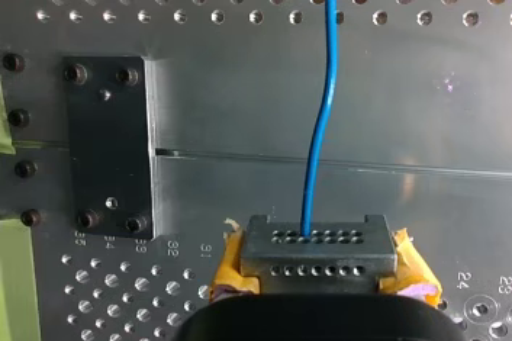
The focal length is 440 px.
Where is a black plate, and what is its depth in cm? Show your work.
Pixel: (109, 145)
Endpoints: (102, 57), (116, 235)
Apparent size = √((116 - 102)² + (235 - 57)²) = 179 px
True size ≈ 9.8 cm
Distance from the camera = focal length × true size / apparent size = 440 × 9.8 / 179 = 24.1 cm
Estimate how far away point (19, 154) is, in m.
0.258
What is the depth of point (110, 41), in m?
0.231
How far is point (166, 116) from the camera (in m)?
0.234
